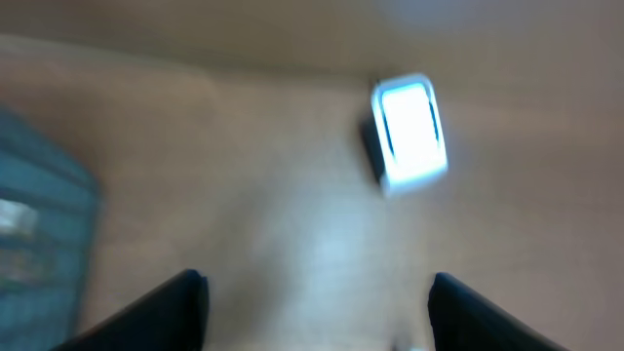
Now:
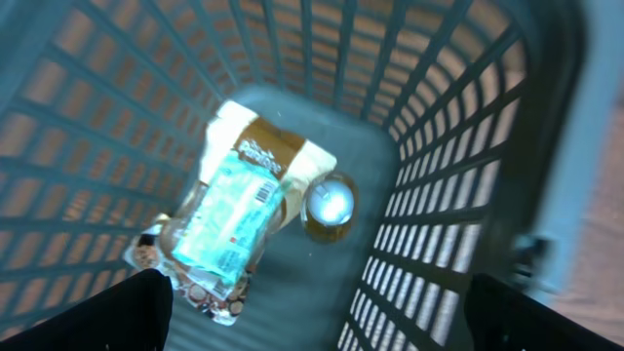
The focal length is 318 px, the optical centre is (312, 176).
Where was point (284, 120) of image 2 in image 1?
out of view
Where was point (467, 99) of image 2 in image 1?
out of view
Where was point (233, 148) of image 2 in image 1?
out of view
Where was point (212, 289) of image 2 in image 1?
out of view
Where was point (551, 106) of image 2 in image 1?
out of view
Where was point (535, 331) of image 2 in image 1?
on the gripper
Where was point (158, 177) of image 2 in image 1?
out of view
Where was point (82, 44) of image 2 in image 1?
out of view
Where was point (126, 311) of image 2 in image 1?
on the gripper
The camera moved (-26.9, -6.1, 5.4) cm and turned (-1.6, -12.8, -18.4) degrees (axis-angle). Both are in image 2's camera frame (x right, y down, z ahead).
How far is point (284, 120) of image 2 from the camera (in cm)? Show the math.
Match in image 1: out of view, so can't triangulate
Depth ~ 39.4 cm
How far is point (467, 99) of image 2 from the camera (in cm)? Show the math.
Match in image 1: out of view, so can't triangulate
Depth ~ 22.5 cm
